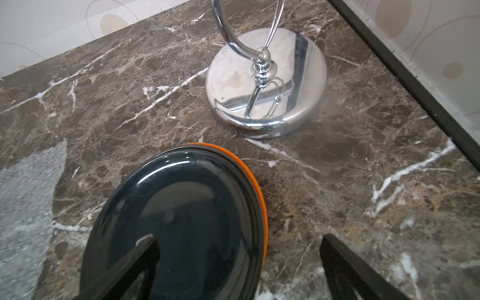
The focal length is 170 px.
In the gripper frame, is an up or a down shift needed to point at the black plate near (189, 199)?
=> down
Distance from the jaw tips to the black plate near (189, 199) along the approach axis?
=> about 6.4 cm
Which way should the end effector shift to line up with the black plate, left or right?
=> left
